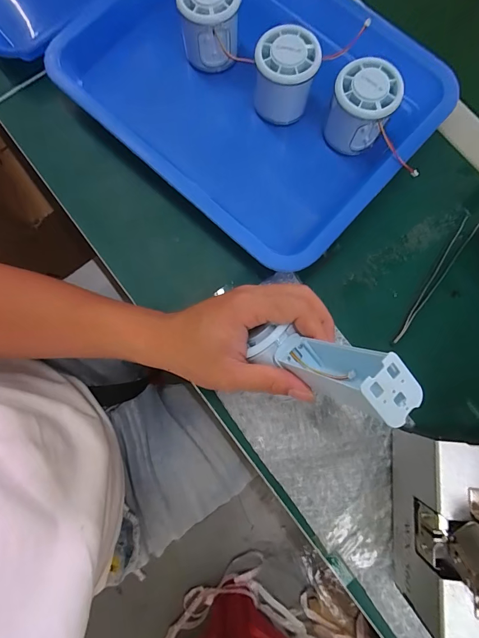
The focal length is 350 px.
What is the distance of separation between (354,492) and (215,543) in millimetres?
814

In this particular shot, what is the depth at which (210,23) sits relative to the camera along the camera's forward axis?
31.4 centimetres

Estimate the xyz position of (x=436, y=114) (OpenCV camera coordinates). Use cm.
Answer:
(18.3, -19.1, 32.9)

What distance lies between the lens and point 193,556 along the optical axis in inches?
37.22

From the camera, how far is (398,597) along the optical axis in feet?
0.922

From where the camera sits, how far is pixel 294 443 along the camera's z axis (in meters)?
0.300

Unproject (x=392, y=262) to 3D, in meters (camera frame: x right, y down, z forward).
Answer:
(0.146, -0.054, 0.336)

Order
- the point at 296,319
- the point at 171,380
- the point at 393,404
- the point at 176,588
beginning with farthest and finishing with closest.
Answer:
the point at 176,588 → the point at 171,380 → the point at 296,319 → the point at 393,404

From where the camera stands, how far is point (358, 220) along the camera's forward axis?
1.069ft

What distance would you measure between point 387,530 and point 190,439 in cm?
24.8

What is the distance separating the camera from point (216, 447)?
1.488 ft

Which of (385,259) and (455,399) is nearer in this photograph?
(455,399)

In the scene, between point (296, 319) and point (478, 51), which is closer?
point (296, 319)

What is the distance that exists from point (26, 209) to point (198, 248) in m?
0.482

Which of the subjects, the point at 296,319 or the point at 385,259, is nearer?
the point at 296,319

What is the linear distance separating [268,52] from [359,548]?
427 mm

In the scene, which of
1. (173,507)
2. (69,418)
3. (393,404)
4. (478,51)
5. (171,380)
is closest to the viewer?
(393,404)

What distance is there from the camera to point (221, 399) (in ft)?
1.024

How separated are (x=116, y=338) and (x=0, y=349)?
0.106 metres

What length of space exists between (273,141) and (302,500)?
1.163 ft

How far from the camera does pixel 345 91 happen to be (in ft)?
1.002

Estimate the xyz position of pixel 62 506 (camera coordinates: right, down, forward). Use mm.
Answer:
(-141, 149, 281)

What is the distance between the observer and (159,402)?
491 millimetres
